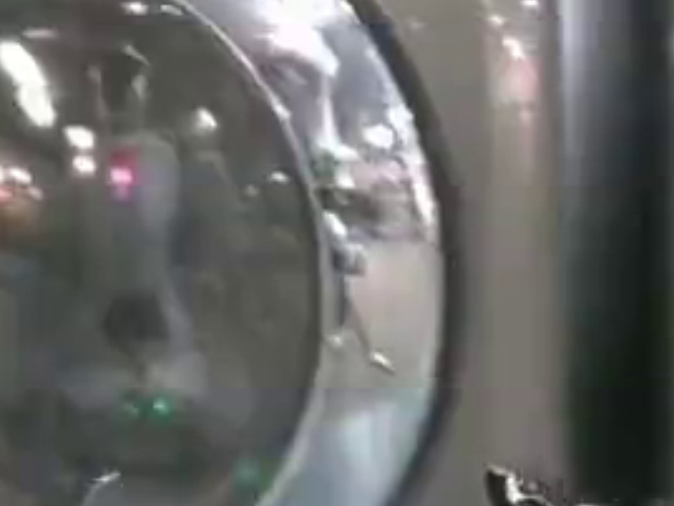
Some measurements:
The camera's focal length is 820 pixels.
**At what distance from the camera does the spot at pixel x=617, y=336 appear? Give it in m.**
0.466 m

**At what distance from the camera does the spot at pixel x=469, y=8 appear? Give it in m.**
0.459 m

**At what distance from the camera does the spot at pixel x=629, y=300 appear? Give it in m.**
0.466 m

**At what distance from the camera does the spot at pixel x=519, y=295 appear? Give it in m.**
0.467 m

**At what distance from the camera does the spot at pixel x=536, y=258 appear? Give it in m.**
0.463 m

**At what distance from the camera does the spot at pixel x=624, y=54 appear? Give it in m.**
0.451 m

